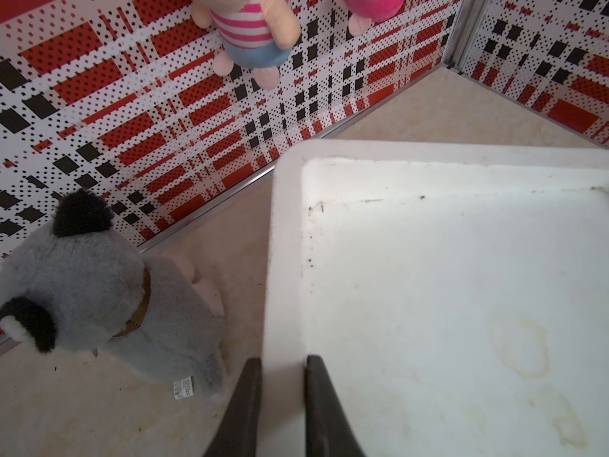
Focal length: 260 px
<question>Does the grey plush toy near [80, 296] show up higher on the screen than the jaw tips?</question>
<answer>Yep.</answer>
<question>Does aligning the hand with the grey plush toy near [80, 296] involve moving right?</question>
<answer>Nope.</answer>
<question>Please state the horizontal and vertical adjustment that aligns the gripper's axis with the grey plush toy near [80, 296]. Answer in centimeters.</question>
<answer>Go 16.6cm to the left and 5.6cm down.</answer>
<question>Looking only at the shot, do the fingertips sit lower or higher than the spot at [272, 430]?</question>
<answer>In the shot, the fingertips appear higher than the spot at [272, 430].</answer>
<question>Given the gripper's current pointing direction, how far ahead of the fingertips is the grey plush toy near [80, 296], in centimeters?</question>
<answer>Close to 10.3cm.</answer>
